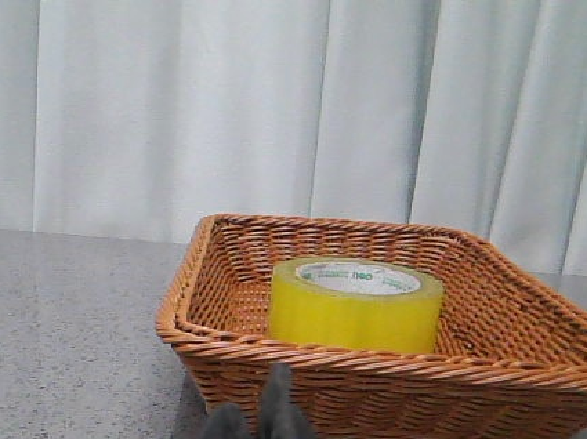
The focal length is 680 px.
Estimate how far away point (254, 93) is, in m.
0.737
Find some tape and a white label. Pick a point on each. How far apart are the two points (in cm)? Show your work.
Tape: pixel (347, 303), depth ≈ 39.5 cm
White label: pixel (343, 276), depth ≈ 48.3 cm
Gap in the image plane ≈ 2.0 cm
Depth gap = 48.3 − 39.5 = 8.8 cm
Distance = √(gap in the image plane² + depth gap²) = √(2.0² + 8.8²) = 9.0 cm
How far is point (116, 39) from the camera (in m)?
0.718
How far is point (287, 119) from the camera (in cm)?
74.6
